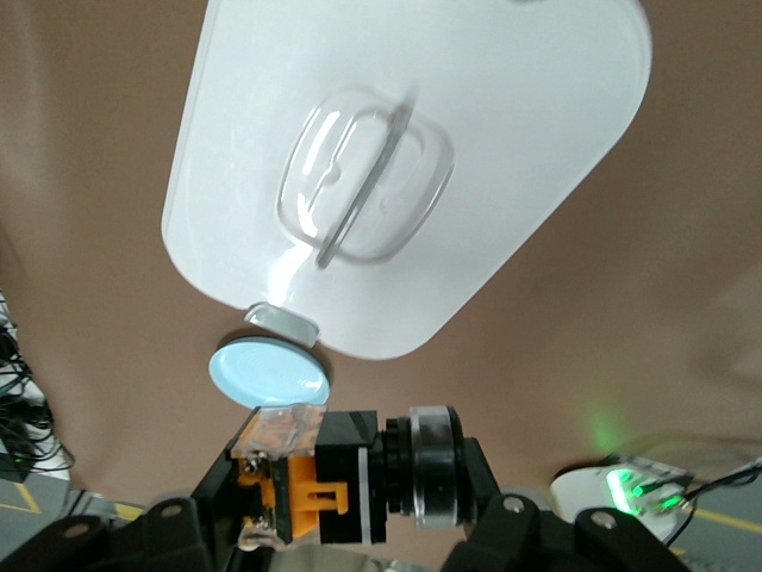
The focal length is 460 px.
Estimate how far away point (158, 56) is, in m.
0.415
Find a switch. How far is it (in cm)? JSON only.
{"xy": [316, 483], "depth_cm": 12.1}
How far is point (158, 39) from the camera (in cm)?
40.4
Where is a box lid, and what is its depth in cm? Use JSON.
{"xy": [476, 203], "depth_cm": 31.1}
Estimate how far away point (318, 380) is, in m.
0.719
